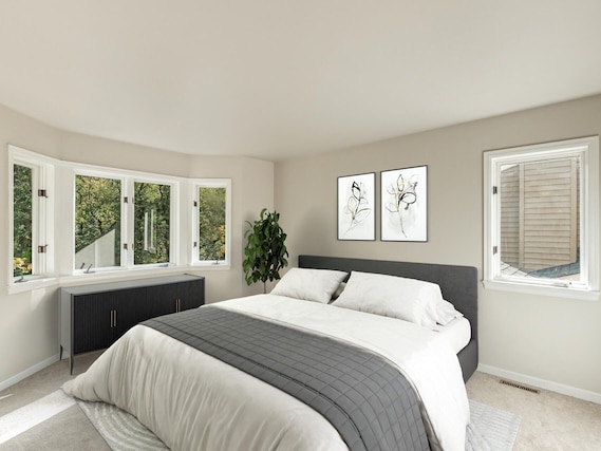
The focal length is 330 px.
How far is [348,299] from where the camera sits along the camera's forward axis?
322 centimetres

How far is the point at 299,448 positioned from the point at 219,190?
3.86 metres

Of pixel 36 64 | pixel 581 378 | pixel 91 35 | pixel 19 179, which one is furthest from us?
pixel 19 179

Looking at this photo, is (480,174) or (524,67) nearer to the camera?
(524,67)

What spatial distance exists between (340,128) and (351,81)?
3.46 feet

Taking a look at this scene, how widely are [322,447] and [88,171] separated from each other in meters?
3.82

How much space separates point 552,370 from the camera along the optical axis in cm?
274

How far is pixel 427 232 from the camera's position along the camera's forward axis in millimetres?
3434

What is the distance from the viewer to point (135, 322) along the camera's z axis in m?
3.57

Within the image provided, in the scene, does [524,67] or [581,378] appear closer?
[524,67]

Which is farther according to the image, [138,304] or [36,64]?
[138,304]

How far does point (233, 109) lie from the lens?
2.87 metres

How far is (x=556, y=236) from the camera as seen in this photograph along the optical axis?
2798mm

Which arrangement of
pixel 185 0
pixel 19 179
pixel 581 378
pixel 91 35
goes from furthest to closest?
1. pixel 19 179
2. pixel 581 378
3. pixel 91 35
4. pixel 185 0

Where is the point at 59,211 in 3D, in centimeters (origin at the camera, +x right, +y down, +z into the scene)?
(-257, -15, 351)

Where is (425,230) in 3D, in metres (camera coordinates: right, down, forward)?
(1.33, 0.06, 3.45)

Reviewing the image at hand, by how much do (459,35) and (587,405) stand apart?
290cm

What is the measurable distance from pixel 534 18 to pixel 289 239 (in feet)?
12.2

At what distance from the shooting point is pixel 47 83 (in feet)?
7.81

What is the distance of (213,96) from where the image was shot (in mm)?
2594

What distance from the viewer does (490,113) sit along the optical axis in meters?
2.93

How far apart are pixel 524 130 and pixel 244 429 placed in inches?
125

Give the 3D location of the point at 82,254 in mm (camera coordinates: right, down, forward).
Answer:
(-2491, 327, 3758)
